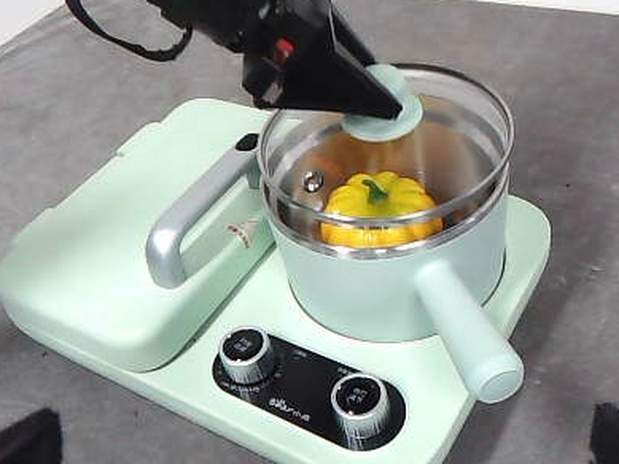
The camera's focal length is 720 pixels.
the surface at column 403, row 251/the surface at column 436, row 107 closer to camera: the surface at column 403, row 251
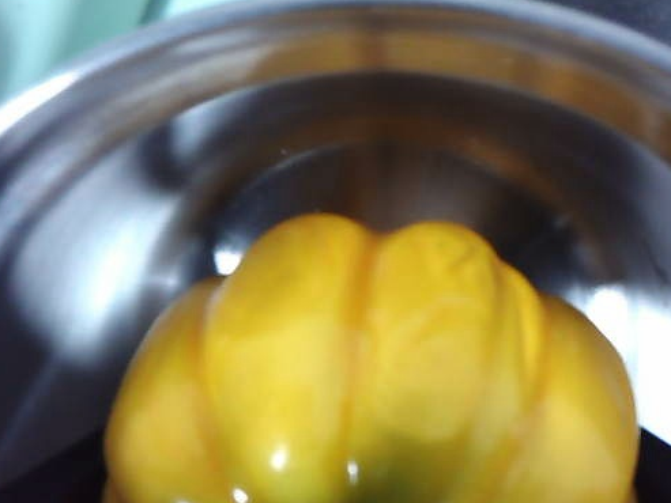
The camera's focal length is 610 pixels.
the surface at column 598, row 267/the surface at column 304, row 454 closer to camera: the surface at column 304, row 454
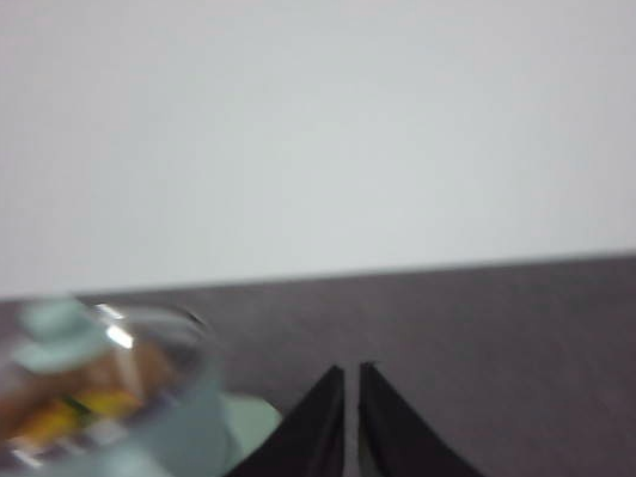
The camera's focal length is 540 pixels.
the surface at column 313, row 326/the pumpkin located at column 71, row 415 closer to camera: the pumpkin located at column 71, row 415
